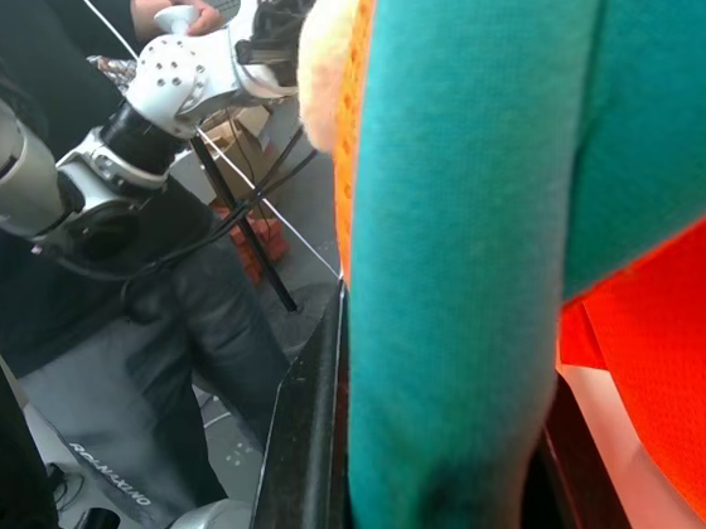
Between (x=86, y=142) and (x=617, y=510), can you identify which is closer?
(x=617, y=510)

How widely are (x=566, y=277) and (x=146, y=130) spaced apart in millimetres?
350

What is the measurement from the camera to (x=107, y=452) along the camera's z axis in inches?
24.92

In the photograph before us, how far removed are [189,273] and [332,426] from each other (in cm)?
62.4

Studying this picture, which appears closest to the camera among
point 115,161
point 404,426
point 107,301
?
point 404,426

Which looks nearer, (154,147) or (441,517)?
(441,517)

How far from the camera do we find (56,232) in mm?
351

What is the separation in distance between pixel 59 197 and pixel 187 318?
1.152 ft

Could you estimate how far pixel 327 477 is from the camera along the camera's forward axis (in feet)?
0.191

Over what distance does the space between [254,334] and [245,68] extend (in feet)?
1.741

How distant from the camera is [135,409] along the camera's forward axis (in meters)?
0.618

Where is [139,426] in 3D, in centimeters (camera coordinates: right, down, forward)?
(-26.7, 20.3, 62.8)

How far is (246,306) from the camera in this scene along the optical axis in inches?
30.42

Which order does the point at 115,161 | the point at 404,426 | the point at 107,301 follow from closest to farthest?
the point at 404,426, the point at 115,161, the point at 107,301

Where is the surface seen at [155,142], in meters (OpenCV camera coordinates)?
(-0.140, -0.087, 0.356)

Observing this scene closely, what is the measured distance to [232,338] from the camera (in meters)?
0.754

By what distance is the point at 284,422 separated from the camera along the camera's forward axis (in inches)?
2.55

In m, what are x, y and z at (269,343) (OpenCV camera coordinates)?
(-0.141, 0.132, 0.843)

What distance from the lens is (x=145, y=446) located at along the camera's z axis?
64.1 centimetres

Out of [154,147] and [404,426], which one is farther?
[154,147]

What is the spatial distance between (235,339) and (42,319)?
29.2 centimetres

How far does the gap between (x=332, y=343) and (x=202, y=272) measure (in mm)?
626

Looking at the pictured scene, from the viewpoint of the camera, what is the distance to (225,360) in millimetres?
765
